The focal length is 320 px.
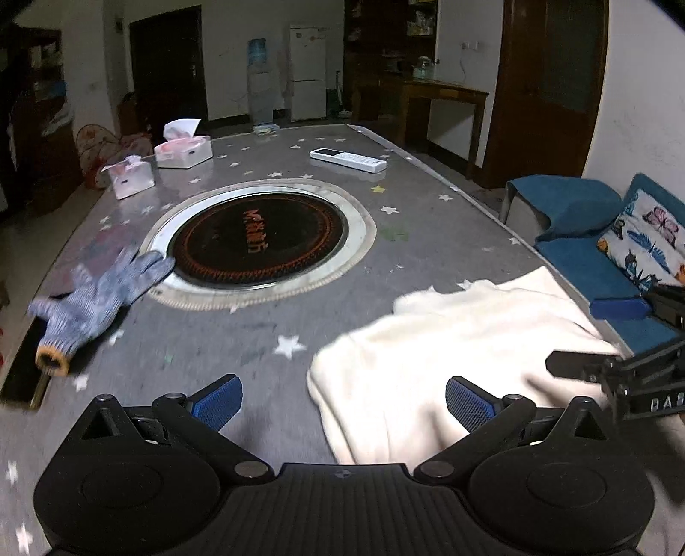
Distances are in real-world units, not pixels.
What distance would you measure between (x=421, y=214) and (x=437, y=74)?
265.8 centimetres

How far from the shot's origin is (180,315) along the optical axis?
273 mm

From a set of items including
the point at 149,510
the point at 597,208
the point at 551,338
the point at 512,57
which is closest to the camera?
the point at 149,510

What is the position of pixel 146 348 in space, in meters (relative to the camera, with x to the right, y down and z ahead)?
(-0.176, 0.042, 0.241)

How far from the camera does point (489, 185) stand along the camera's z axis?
221.3cm

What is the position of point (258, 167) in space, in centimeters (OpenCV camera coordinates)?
(-16.8, -25.9, 56.6)

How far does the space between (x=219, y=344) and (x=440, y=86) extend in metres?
2.244

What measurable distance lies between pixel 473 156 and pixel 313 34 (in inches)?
113.09

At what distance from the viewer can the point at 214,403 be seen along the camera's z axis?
0.370 feet

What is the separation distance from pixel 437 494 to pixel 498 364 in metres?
0.193

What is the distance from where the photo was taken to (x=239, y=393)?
13.7cm

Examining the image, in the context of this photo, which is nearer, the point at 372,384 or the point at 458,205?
the point at 372,384

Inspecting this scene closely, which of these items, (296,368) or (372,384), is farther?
(296,368)

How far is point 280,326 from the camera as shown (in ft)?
0.876

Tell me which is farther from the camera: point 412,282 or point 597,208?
point 597,208

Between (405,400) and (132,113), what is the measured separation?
448.7 centimetres

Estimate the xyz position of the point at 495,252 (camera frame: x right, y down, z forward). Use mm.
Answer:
(188, -60, 362)

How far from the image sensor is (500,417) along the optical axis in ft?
0.265

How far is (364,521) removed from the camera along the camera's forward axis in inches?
1.78

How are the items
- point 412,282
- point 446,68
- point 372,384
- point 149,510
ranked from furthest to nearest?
1. point 446,68
2. point 412,282
3. point 372,384
4. point 149,510

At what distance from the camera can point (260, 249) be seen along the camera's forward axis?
1.180 ft

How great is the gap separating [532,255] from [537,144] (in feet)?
6.557

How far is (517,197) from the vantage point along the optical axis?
1.030 meters
